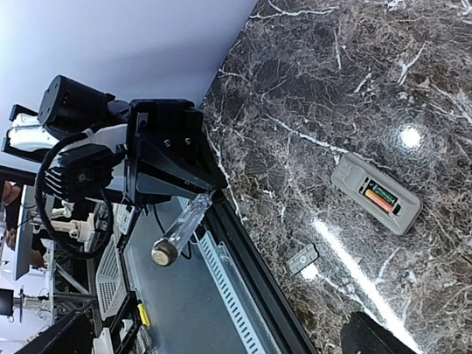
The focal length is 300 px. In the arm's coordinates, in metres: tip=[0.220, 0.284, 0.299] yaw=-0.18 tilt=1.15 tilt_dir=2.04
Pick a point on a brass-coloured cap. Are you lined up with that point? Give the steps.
Brass-coloured cap: at (164, 252)
Spot straight below the gripper: (433, 284)
Error right in the image ≈ -0.053 m
Error up in the image ≈ 0.034 m
Image right, in the arm's axes = (cos(yaw), sin(yaw)) = (cos(-0.18), sin(-0.18)) = (0.984, -0.179)
Image up, in the arm's axes = (-sin(yaw), cos(yaw)) = (0.179, 0.984)
Move = error right × image right + error up × image up = -0.053 × (0.984, -0.179) + 0.034 × (0.179, 0.984) = (-0.046, 0.043) m
New position = tip + move = (0.220, 0.284) + (-0.046, 0.043) = (0.174, 0.327) m
Distance to move = √((-0.046)² + 0.043²) = 0.063 m
Lined up (within 0.02 m)? 0.063 ≥ 0.02, so no
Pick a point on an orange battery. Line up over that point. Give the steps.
Orange battery: at (370, 193)
Spot straight below the gripper: (433, 284)
Error right in the image ≈ -0.059 m
Error up in the image ≈ 0.117 m
Image right, in the arm's axes = (cos(yaw), sin(yaw)) = (cos(-0.18), sin(-0.18)) = (0.984, -0.179)
Image up, in the arm's axes = (-sin(yaw), cos(yaw)) = (0.179, 0.984)
Move = error right × image right + error up × image up = -0.059 × (0.984, -0.179) + 0.117 × (0.179, 0.984) = (-0.037, 0.126) m
New position = tip + move = (0.220, 0.284) + (-0.037, 0.126) = (0.183, 0.410) m
Distance to move = √((-0.037)² + 0.126²) = 0.131 m
Lined up before moving (within 0.02 m)? 0.131 ≥ 0.02, so no
